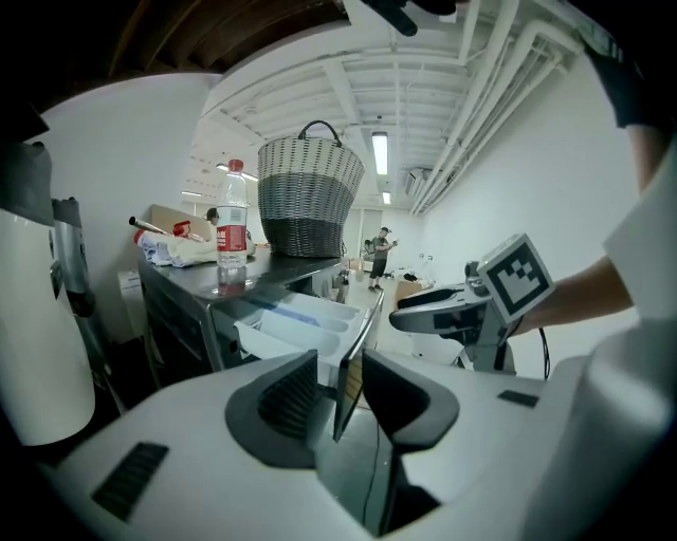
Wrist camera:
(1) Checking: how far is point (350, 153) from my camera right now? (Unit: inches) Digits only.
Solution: 19.5
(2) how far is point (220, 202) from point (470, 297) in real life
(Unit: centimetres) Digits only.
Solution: 43.3
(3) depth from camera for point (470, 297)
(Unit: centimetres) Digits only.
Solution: 15.4
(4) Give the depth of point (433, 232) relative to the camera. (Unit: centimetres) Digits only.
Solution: 340.1
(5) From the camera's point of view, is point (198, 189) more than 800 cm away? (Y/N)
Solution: N.
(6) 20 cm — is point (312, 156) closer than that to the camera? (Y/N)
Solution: N.
